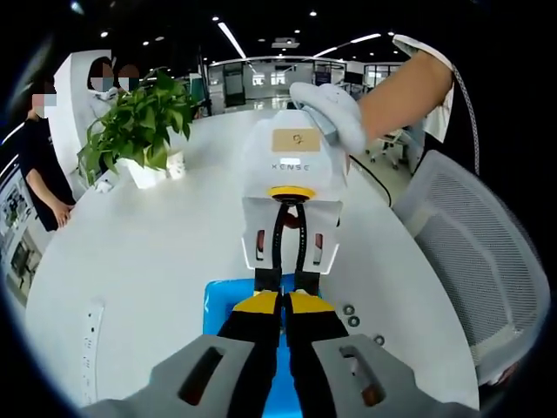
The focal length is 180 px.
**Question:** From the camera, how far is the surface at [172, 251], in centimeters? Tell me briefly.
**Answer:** I'd estimate 27.5 centimeters.

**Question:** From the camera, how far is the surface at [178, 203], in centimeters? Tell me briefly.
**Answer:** I'd estimate 38.4 centimeters.

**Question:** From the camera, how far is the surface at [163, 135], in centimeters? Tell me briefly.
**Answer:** I'd estimate 37.2 centimeters.

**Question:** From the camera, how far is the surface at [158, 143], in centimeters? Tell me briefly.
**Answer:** I'd estimate 36.0 centimeters.

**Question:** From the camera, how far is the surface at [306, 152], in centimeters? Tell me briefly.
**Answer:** I'd estimate 9.1 centimeters.

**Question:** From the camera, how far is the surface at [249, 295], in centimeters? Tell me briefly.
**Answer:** I'd estimate 19.9 centimeters.

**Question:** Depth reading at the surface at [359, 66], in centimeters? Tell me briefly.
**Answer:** Depth: 403.1 centimeters.

